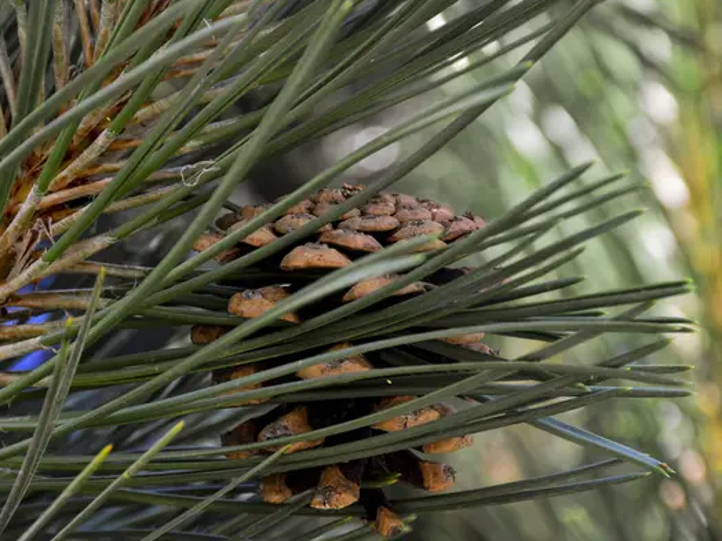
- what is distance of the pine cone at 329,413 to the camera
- approx. 29.4 cm
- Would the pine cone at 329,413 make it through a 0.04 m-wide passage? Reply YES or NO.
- NO
